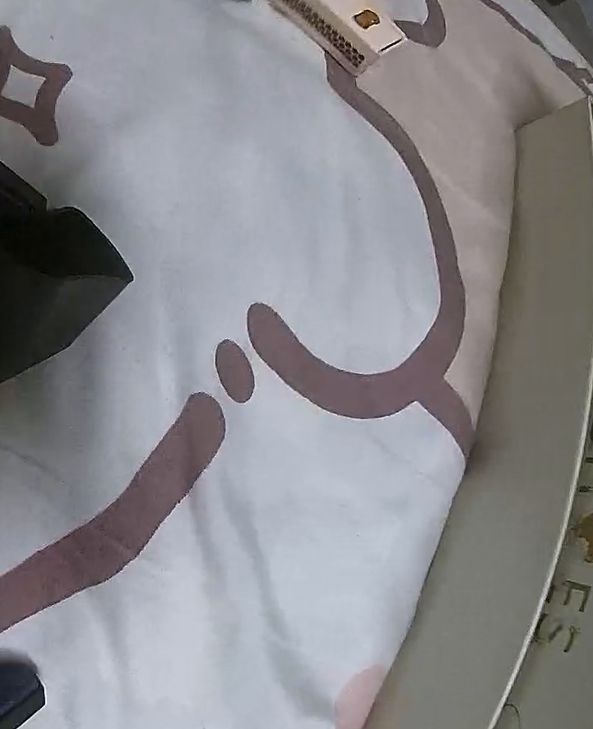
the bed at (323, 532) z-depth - 4.9 inches
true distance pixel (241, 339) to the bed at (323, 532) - 2.1 inches
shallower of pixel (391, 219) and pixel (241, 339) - pixel (241, 339)
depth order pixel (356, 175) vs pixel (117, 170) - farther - pixel (356, 175)
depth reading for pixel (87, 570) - 3.7 inches
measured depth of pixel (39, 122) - 4.0 inches
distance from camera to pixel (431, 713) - 4.6 inches
